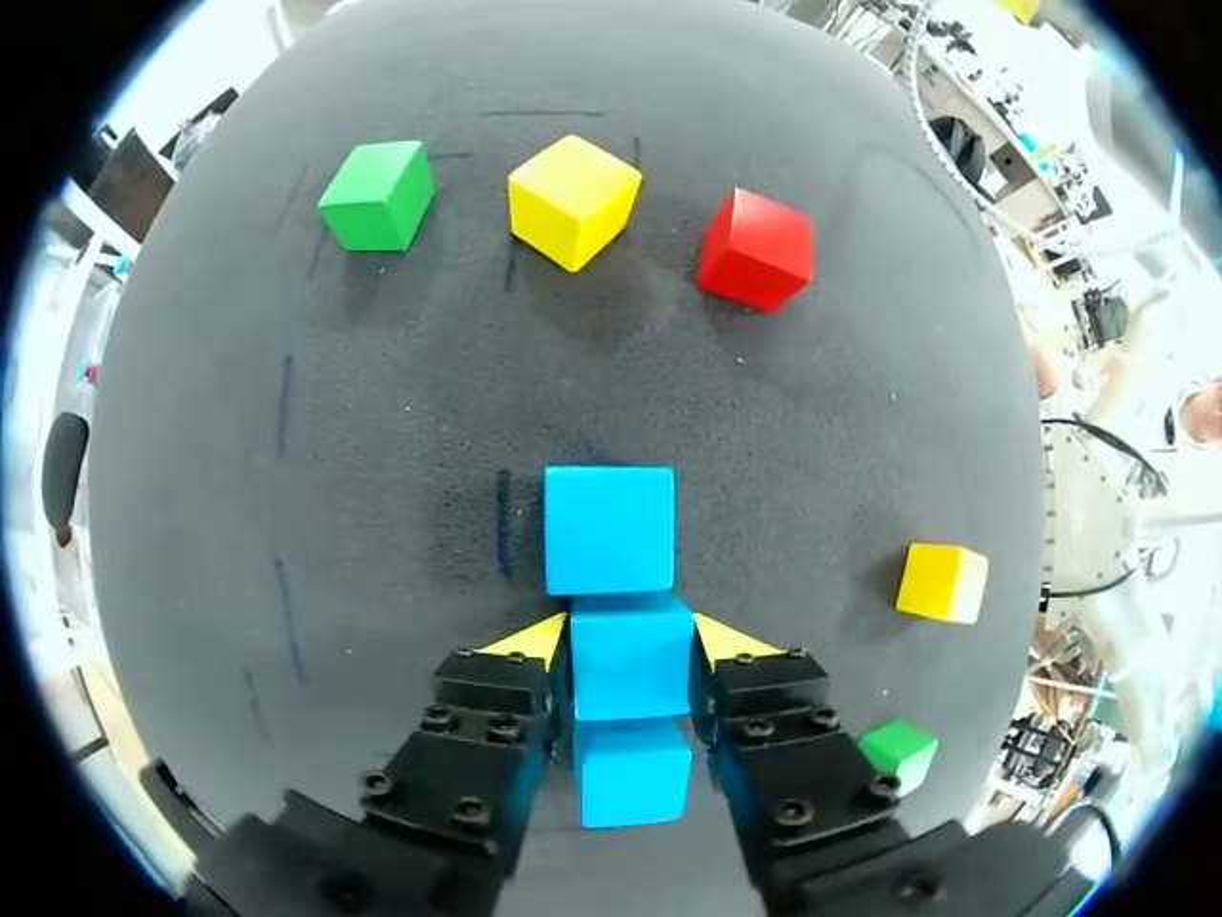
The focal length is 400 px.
<question>I need to know whether the blue cube near (608,516) is narrow enough for fingers that open to 5 centimeters. Is it? Return a boolean.</question>
<answer>true</answer>
<question>To be placed on the blue cube near (608,516), does the red cube near (757,256) have to go down or up in the frame?</question>
<answer>down</answer>
<question>With the red cube near (757,256) as the goal, is the required motion of the green cube near (375,201) to the left or to the right in the image?</question>
<answer>right</answer>
